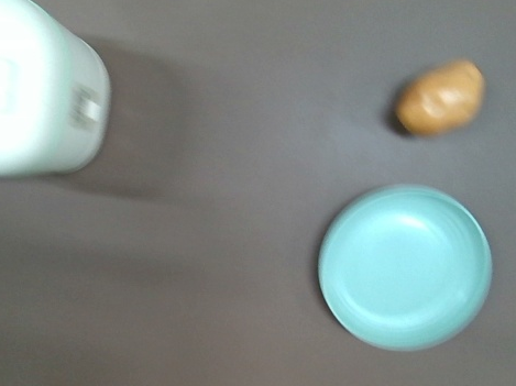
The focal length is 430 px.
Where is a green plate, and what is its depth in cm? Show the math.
Location: (405, 264)
Edges: (319, 267), (491, 267)
Span in pixels = 491 - 319 = 172 px
True span: about 20.1 cm
Depth = focal length * true span / span in pixels = 430 * 20.1 / 172 = 50.2 cm
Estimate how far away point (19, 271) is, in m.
0.57
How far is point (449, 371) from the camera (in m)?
0.54
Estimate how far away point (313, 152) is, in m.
0.51
